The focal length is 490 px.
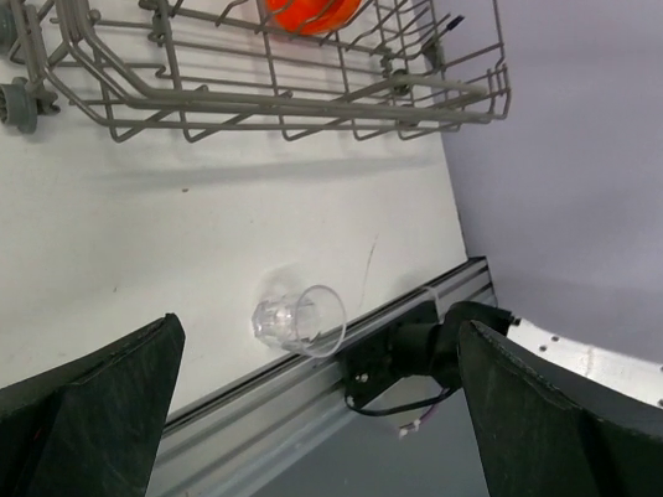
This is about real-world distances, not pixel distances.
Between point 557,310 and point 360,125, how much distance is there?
447 mm

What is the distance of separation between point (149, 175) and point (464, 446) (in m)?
0.580

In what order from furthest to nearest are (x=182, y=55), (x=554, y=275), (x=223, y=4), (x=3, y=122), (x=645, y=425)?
(x=554, y=275)
(x=223, y=4)
(x=182, y=55)
(x=3, y=122)
(x=645, y=425)

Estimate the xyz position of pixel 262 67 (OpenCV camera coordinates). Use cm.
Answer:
(-7.0, -18.4, 50.1)

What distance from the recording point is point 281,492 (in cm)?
45.8

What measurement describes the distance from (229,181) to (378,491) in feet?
1.285

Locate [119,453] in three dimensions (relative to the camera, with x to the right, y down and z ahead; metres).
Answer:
(-0.048, 0.046, 0.106)

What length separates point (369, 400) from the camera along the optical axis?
550mm

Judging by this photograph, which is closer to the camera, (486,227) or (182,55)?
(182,55)

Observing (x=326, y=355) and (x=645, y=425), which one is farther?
(x=326, y=355)

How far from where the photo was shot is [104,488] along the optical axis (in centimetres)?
10.0

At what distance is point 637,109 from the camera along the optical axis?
622 millimetres

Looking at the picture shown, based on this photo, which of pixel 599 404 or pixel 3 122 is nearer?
pixel 599 404

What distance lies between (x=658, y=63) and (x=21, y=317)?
724mm

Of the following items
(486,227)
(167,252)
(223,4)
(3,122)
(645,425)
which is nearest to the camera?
(645,425)

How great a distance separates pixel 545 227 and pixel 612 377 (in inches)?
13.41

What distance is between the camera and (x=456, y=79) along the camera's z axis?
0.773 meters

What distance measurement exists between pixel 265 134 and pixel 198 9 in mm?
126

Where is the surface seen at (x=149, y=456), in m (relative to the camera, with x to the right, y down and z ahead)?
(-0.047, 0.054, 0.123)

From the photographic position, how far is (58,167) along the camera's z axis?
1.165 ft

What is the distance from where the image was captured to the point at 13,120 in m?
0.320

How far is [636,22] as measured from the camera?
0.603 metres

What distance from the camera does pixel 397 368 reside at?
1.890ft
